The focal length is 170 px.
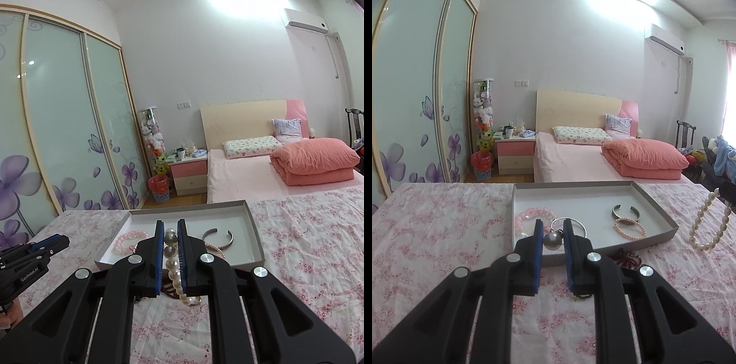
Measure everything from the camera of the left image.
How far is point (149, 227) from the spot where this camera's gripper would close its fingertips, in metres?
0.331

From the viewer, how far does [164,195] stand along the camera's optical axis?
7.026 ft

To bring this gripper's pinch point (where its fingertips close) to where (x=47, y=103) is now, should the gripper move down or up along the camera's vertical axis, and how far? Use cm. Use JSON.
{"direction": "up", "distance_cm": 60.2}

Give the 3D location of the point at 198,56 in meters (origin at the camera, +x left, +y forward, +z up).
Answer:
(-0.243, 1.816, 1.635)

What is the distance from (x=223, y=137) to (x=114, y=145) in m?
1.327

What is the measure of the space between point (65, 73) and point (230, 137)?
1.967 metres

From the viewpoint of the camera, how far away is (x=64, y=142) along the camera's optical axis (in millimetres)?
1053

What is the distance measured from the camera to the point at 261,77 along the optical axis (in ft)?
5.866

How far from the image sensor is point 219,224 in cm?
40.2

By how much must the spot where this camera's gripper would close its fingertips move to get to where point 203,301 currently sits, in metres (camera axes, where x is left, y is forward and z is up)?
(-0.044, 0.094, -0.151)

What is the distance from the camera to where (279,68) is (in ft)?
5.503

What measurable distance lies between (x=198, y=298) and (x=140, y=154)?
87.74 inches

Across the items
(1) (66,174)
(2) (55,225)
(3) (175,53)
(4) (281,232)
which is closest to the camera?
(4) (281,232)

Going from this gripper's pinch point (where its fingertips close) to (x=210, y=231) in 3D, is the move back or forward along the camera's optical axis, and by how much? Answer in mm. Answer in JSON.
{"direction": "forward", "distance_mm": 246}

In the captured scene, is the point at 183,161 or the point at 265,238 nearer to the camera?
the point at 265,238

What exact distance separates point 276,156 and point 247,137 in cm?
81.7

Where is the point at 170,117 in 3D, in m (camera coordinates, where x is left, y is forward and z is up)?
(0.148, 2.204, 0.865)

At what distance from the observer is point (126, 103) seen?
6.617ft

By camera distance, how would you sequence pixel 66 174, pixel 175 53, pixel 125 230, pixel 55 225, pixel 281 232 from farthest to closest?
1. pixel 175 53
2. pixel 66 174
3. pixel 55 225
4. pixel 125 230
5. pixel 281 232

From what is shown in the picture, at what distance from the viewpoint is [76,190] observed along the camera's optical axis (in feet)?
3.784

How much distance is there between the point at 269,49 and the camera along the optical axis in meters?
1.588

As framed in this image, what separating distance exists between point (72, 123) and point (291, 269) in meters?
1.542

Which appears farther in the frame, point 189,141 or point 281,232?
point 189,141

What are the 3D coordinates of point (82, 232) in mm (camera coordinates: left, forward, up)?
(314, 469, -161)

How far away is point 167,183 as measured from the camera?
215.0 cm

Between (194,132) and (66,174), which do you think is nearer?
(66,174)

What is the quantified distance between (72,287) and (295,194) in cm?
119.8
